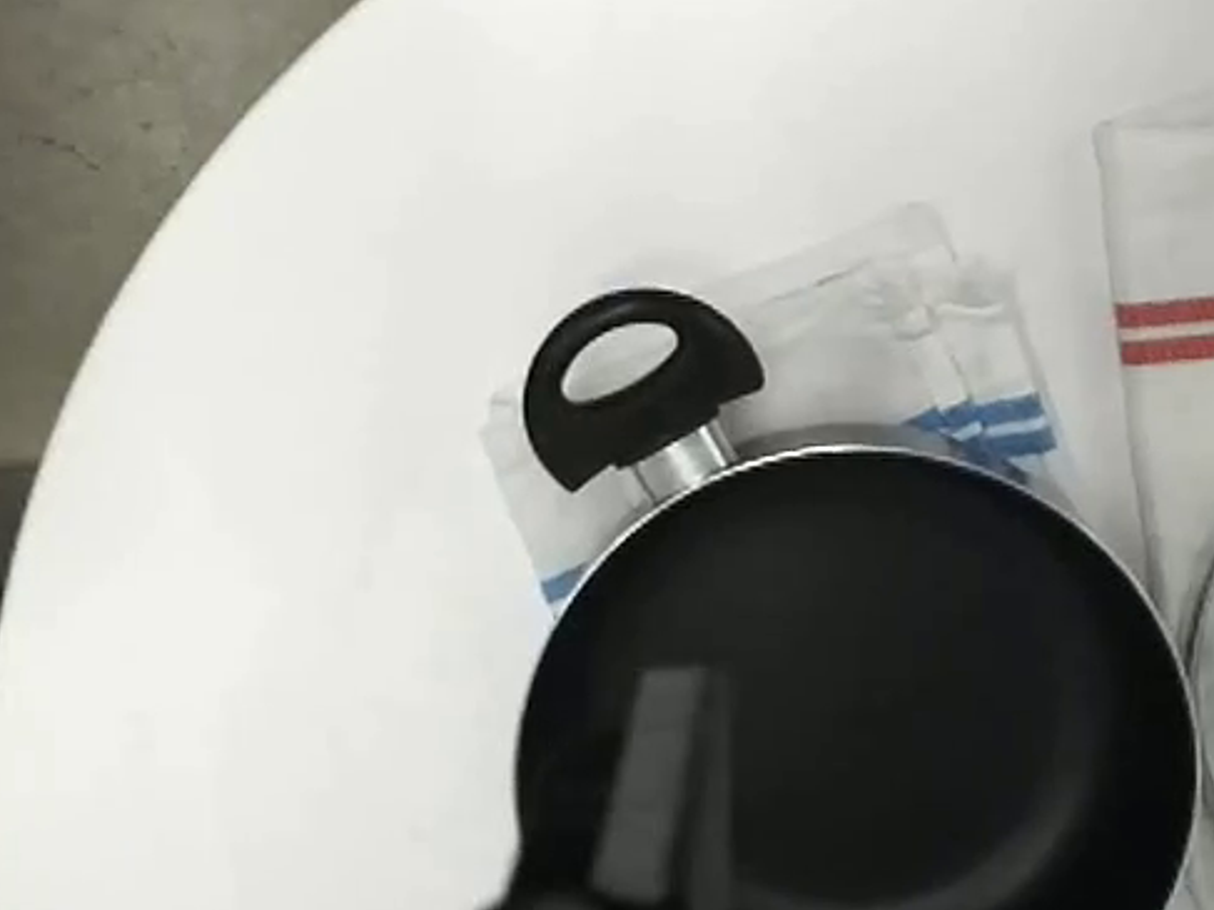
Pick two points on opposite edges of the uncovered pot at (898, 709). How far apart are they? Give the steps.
True size ~ 25.5 cm
Edges: (579, 579), (1185, 842)
Size in the image = sqrt((1185 - 579)**2 + (842 - 579)**2) = 661 px
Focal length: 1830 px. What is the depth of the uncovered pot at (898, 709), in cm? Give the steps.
Depth = focal length * true size / size in the image = 1830 * 25.5 / 661 = 70.6 cm
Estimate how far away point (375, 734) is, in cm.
76.9
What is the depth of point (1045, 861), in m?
0.762
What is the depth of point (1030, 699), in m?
0.752
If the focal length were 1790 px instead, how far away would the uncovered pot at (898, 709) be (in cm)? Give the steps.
Depth = focal length * true size / size in the image = 1790 * 25.5 / 661 = 69.1 cm
